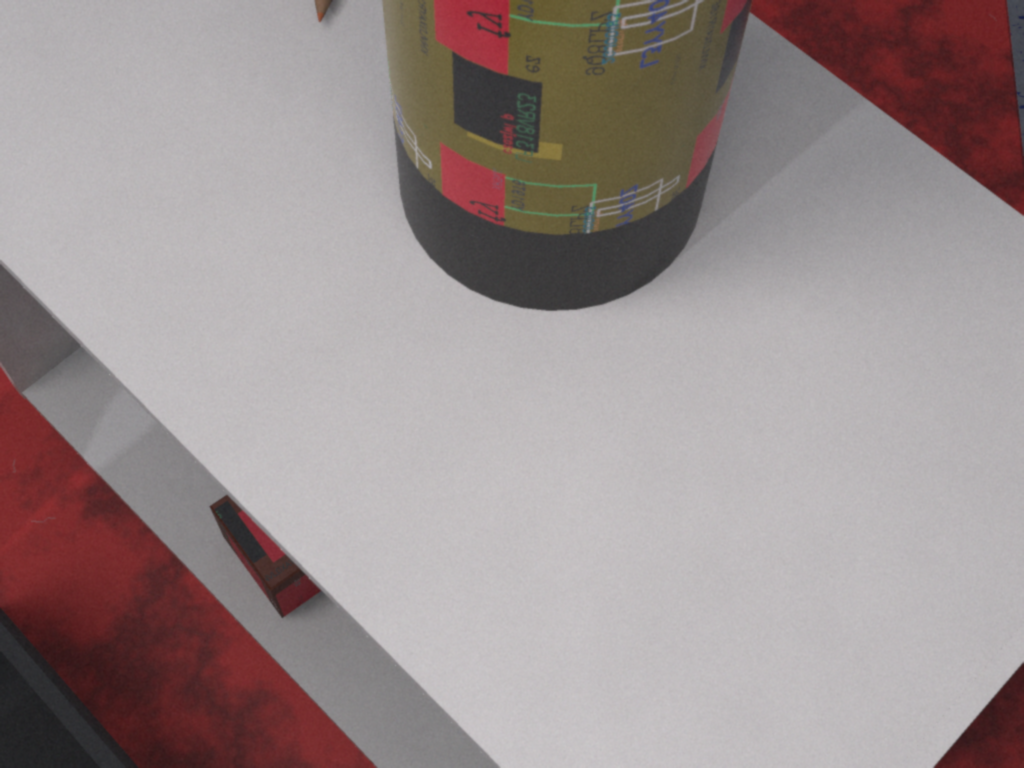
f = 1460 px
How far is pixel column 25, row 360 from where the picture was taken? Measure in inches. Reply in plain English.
Pixel column 25, row 360 appears at a camera distance of 25 inches.
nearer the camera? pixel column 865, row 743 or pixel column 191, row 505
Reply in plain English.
Comparing how far pixel column 865, row 743 and pixel column 191, row 505 are from the camera, the nearer is pixel column 865, row 743.
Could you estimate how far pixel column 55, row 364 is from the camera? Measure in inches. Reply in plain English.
The picture puts pixel column 55, row 364 at a depth of 25 inches.
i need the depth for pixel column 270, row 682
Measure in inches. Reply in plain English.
Measured from the camera, pixel column 270, row 682 is 23 inches away.
